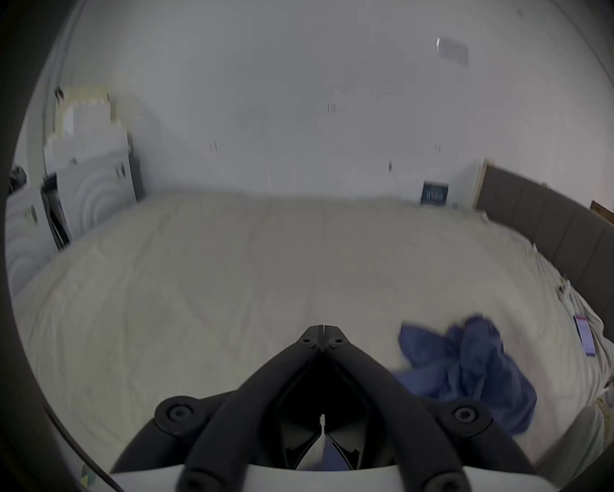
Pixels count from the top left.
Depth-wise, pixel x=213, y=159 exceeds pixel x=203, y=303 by 656 mm.
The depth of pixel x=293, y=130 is 946 mm.
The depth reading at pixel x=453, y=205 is 1018 mm.
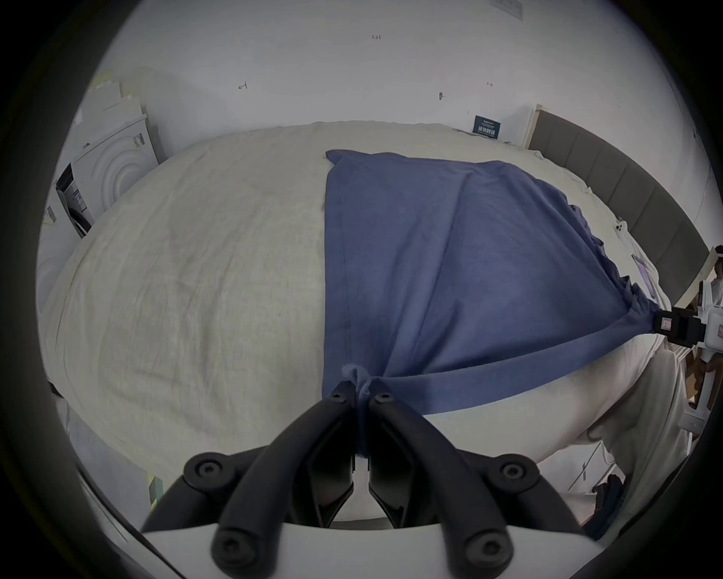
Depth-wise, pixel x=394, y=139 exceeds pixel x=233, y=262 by 302 mm.
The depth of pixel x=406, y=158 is 364 mm.
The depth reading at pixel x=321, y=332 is 162 mm.
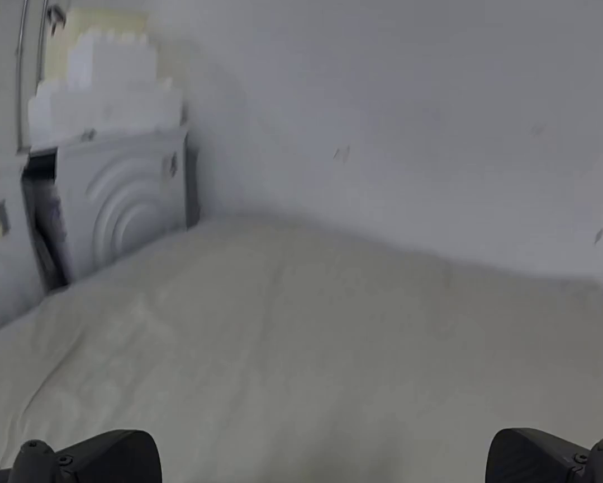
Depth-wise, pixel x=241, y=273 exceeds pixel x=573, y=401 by 400 mm.
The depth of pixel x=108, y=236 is 885 mm.
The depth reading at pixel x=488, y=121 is 856 mm.
